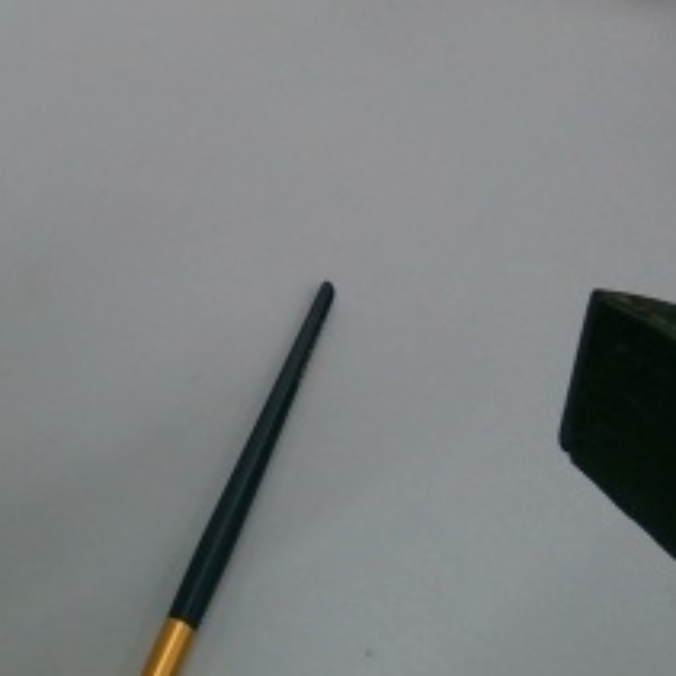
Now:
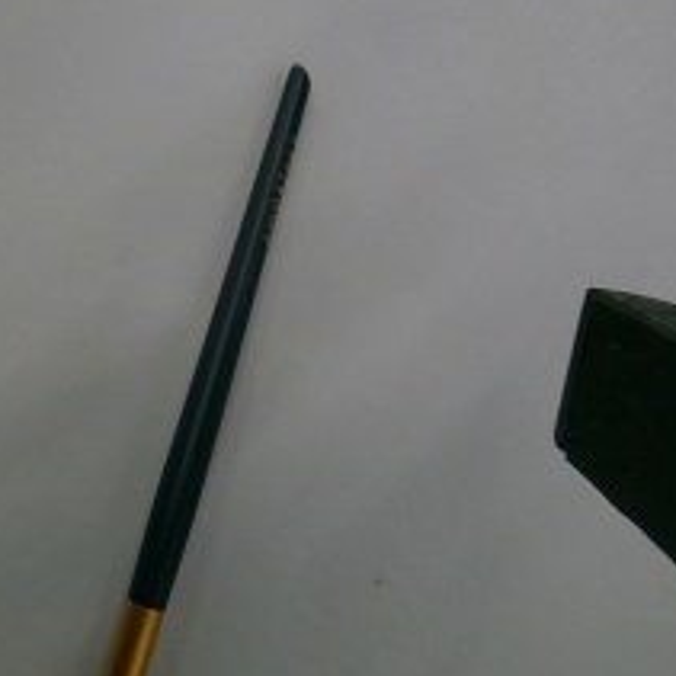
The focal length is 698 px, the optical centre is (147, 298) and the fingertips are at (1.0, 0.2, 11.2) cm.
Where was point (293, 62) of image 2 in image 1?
[323, 279]
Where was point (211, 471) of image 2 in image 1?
[247, 525]
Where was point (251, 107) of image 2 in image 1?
[286, 306]
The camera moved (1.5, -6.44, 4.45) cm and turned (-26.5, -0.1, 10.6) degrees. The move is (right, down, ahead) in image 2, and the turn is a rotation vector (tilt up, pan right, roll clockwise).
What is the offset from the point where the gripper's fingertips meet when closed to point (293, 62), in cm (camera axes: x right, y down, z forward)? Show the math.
In image 1: (323, 279)
Lens distortion: small
Corrected for the turn = (323, 279) rotated by (26.5, 0.1, -10.6) degrees = (309, -112)
Shift in y = -112 − 62 = -174 px
Pixels from centre = -112 − 298 = -410 px
Depth = (focal length × move down − pixels from centre × move ahead) ÷ shift = (698 × (-6.44) − (-410) × 4.45) ÷ (-174) = (-4495.12 − (-1824.5)) ÷ (-174) = -2670.62 ÷ (-174) = 15.3 cm
Right of the camera = (x − centre x) × depth ÷ focal length = (293 − 147) × 15.3 ÷ 698 = 3.2 cm
Down from the camera = (y − centre y) × depth ÷ focal length = (62 − 298) × 15.3 ÷ 698 = -5.2 cm
From the fingertips = (right, down, depth) − fingertips = (3.2, -5.2, 15.3) − (1.0, 0.2, 11.2) = (2.2, -5.4, 4.1) cm
Between the fingers? no
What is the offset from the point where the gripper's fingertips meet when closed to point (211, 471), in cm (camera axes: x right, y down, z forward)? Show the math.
In image 1: (247, 525)
Lens distortion: small
Corrected for the turn = (247, 525) rotated by (26.5, 0.1, -10.6) degrees = (254, 174)
Shift in y = 174 − 471 = -297 px
Pixels from centre = 174 − 298 = -124 px
Depth = (focal length × move down − pixels from centre × move ahead) ÷ shift = (698 × (-6.44) − (-124) × 4.45) ÷ (-297) = (-4495.12 − (-551.8)) ÷ (-297) = -3943.32 ÷ (-297) = 13.3 cm
Right of the camera = (x − centre x) × depth ÷ focal length = (211 − 147) × 13.3 ÷ 698 = 1.2 cm
Down from the camera = (y − centre y) × depth ÷ focal length = (471 − 298) × 13.3 ÷ 698 = 3.3 cm
From the fingertips = (right, down, depth) − fingertips = (1.2, 3.3, 13.3) − (1.0, 0.2, 11.2) = (0.2, 3.1, 2.1) cm
Between the fingers? no
